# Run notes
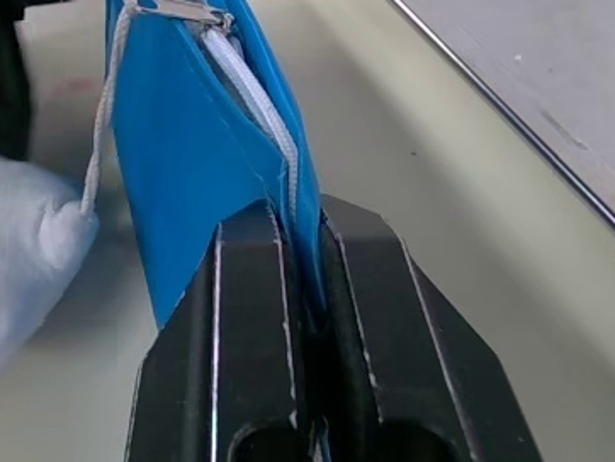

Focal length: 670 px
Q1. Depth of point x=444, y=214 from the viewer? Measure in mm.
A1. around 188 mm

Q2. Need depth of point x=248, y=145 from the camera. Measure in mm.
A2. around 100 mm

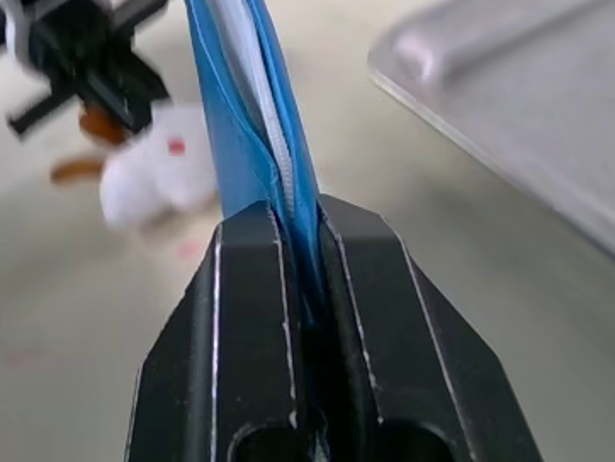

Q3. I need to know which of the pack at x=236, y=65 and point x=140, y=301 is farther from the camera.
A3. point x=140, y=301

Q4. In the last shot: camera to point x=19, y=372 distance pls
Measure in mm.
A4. around 256 mm

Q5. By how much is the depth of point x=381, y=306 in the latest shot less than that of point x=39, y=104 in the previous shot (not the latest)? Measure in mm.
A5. 159 mm

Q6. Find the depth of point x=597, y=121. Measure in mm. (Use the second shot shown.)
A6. around 278 mm

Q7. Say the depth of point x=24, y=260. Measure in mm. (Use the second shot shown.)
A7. around 310 mm

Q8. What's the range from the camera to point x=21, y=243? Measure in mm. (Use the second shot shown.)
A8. around 321 mm

